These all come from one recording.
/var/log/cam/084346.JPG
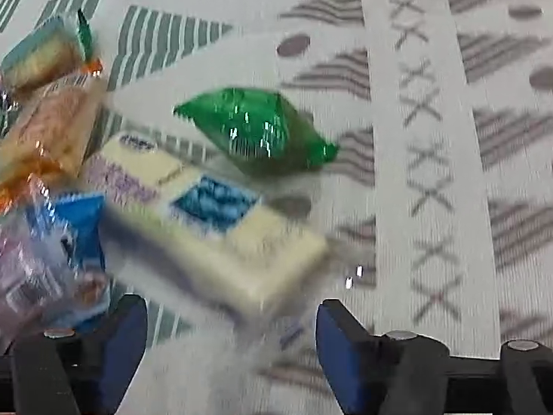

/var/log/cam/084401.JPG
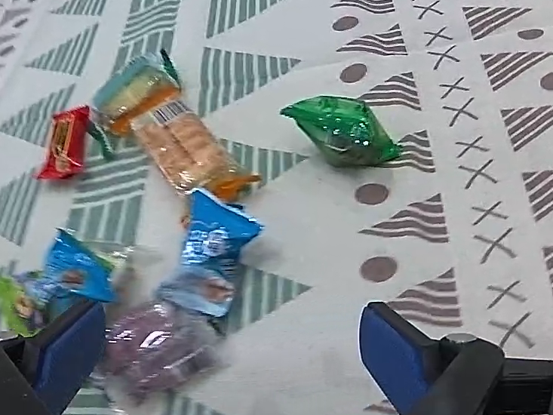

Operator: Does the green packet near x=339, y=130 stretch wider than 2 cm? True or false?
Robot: True.
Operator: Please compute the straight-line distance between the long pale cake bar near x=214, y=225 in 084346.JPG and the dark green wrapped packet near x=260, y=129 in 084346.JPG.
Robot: Approximately 4.1 cm.
